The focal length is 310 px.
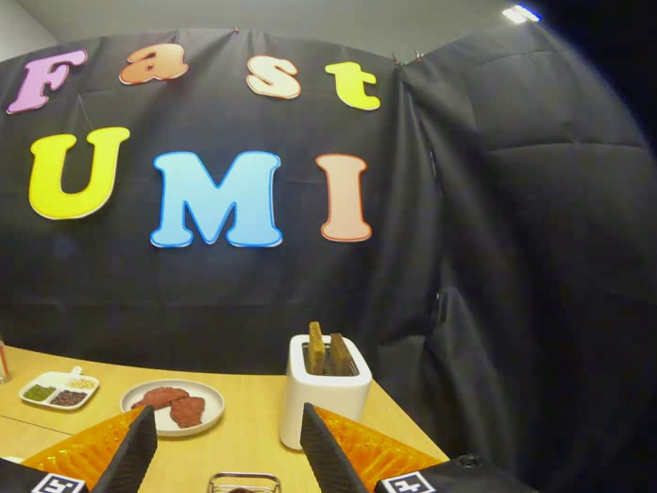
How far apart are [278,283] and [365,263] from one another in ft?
0.905

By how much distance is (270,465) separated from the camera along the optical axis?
329mm

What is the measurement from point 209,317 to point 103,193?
1.573 ft

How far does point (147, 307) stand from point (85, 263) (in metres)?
0.221

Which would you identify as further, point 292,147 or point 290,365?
point 292,147

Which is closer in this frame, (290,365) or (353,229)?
(290,365)

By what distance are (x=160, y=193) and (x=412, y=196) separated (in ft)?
2.477

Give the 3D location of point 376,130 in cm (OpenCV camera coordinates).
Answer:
(19.4, -45.4, 98.8)

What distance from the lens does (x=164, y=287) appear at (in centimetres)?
67.1

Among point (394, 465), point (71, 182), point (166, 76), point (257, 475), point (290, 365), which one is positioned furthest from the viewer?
point (166, 76)

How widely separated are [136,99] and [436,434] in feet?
4.726

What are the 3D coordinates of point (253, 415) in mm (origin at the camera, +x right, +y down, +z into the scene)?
(-120, 357, 471)

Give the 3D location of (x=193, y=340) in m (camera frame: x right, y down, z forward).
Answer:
(-0.344, 0.278, 0.688)

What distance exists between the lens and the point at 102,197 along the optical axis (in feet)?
2.007

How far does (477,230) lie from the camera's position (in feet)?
2.693

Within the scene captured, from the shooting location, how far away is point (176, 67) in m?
0.734

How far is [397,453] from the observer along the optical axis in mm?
88

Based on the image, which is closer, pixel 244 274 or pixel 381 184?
pixel 244 274

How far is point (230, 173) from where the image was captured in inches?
30.17

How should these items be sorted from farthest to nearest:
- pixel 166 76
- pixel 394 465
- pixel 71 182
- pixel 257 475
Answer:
pixel 166 76, pixel 71 182, pixel 257 475, pixel 394 465

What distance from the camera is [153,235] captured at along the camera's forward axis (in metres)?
0.669

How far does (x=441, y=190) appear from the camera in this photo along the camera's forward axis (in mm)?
960

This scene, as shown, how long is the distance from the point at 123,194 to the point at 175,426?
650mm
